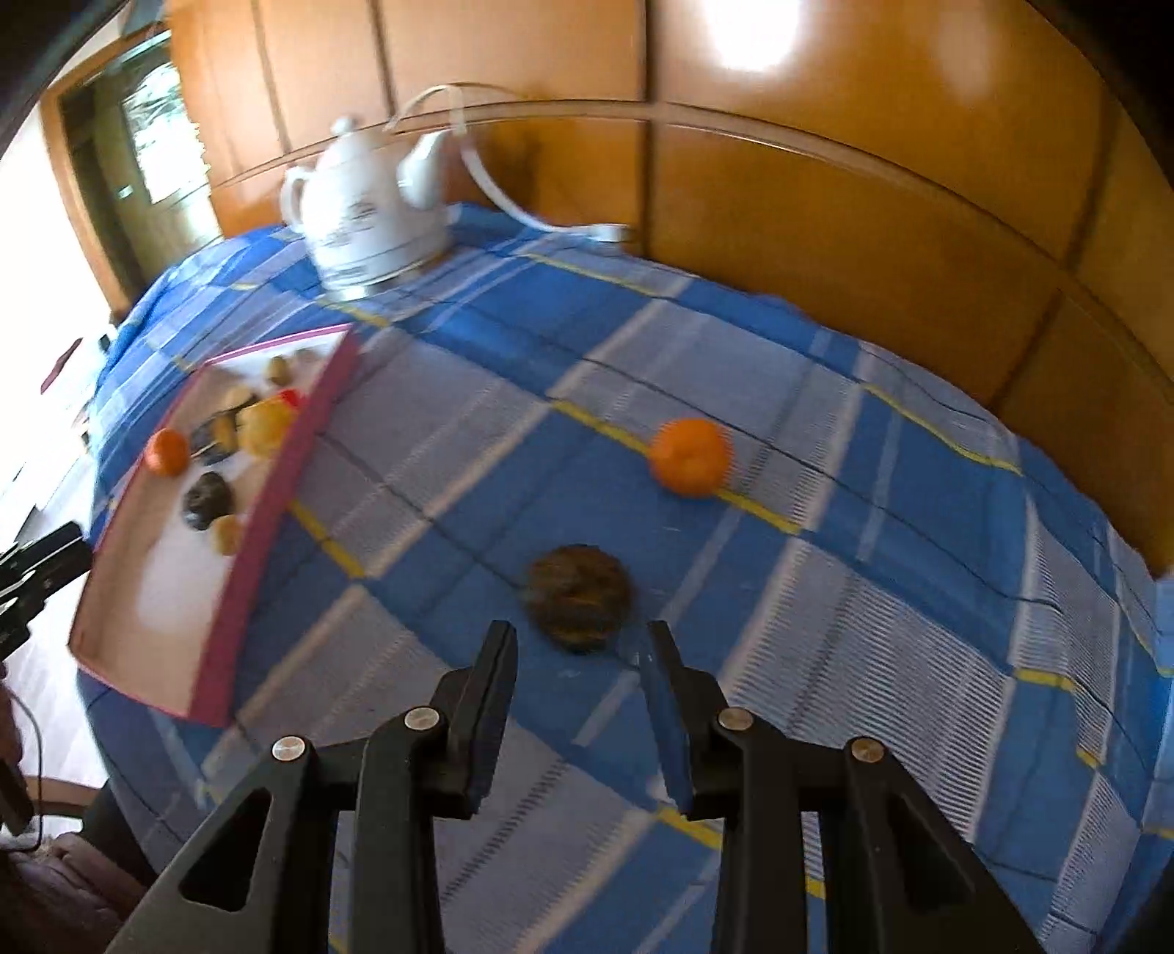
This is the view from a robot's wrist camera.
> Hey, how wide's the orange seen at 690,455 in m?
Approximately 0.043 m
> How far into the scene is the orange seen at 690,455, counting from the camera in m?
Approximately 0.219 m
